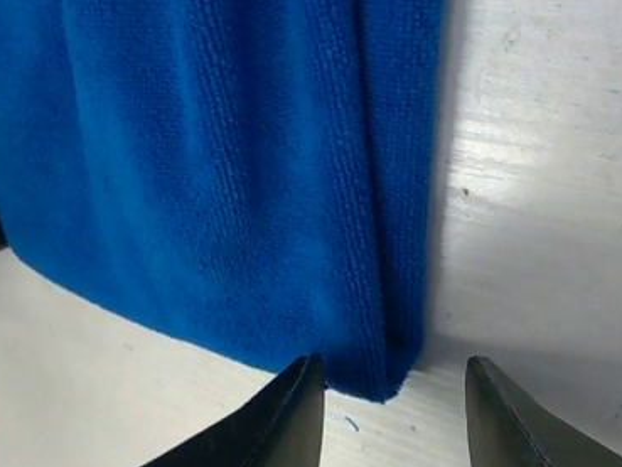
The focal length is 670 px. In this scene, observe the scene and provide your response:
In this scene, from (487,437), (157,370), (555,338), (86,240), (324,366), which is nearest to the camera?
(487,437)

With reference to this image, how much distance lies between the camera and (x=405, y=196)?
140 millimetres

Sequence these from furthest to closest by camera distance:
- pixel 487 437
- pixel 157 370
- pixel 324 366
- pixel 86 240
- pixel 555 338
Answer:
pixel 157 370
pixel 86 240
pixel 324 366
pixel 555 338
pixel 487 437

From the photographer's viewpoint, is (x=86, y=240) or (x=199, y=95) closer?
(x=199, y=95)

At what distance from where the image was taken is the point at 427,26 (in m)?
0.13

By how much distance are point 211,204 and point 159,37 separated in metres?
0.04

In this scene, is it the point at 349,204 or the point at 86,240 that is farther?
the point at 86,240

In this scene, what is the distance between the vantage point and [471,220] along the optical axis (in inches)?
5.51

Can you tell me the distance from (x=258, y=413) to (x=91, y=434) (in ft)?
0.59

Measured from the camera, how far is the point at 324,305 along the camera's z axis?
0.15 m

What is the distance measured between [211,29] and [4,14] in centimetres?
7.6

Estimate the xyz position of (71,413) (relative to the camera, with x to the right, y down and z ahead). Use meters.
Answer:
(-0.092, 0.070, 0.264)

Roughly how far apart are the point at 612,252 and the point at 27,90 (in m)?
0.15

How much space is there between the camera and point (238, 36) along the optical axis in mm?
141

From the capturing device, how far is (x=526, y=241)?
5.27 inches

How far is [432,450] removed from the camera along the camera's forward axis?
0.17 metres

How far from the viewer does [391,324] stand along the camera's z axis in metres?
0.15

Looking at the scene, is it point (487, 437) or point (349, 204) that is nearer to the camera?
point (487, 437)

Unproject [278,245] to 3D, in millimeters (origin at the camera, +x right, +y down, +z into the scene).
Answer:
(-7, 3, 153)

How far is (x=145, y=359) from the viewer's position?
0.22m

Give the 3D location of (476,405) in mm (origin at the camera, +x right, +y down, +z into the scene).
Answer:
(32, 34, 126)

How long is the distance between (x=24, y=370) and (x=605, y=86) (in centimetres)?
24.1

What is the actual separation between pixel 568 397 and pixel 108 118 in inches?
4.80
